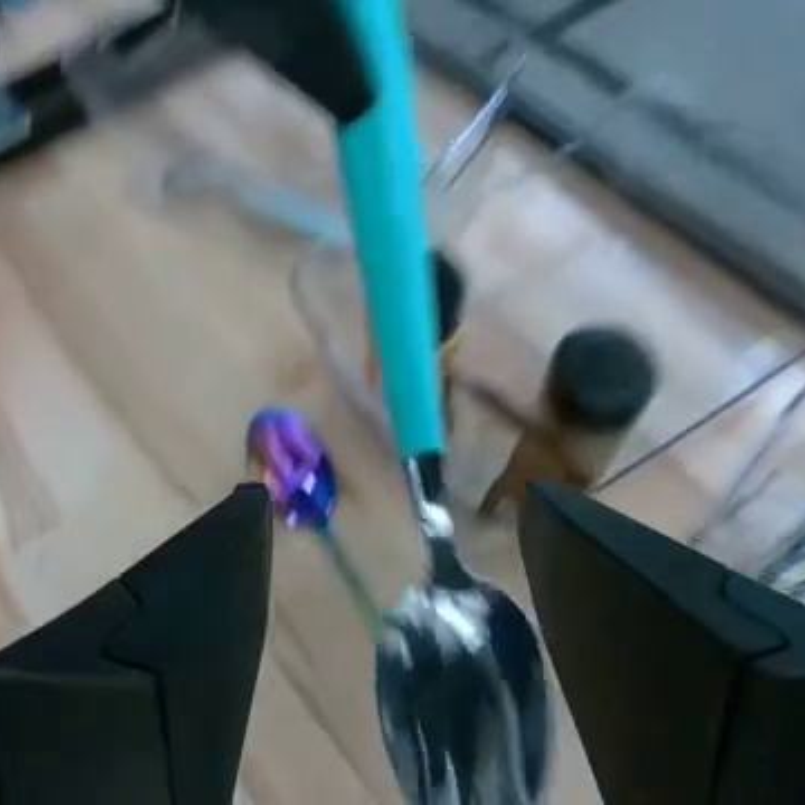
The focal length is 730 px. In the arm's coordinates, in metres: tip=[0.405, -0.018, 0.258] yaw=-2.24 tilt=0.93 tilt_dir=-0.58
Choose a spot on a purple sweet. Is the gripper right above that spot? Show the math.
Purple sweet: at (285, 446)
Where the gripper would land: (434, 746)
Offset right in the picture ≈ -0.068 m
Offset up in the picture ≈ 0.140 m
Picture right, in the arm's axes = (cos(yaw), sin(yaw)) = (cos(-2.24), sin(-2.24)) = (-0.620, -0.784)
Picture up, in the arm's axes = (-sin(yaw), cos(yaw)) = (0.784, -0.620)
Move = offset right × picture right + offset up × picture up = -0.068 × (-0.620, -0.784) + 0.140 × (0.784, -0.620) = (0.152, -0.033) m
Target = tip + move = (0.405, -0.018) + (0.152, -0.033) = (0.557, -0.051) m
Distance to move = √(0.152² + (-0.033)²) = 0.156 m
Lined up (within 0.02 m)? 0.156 ≥ 0.02, so no
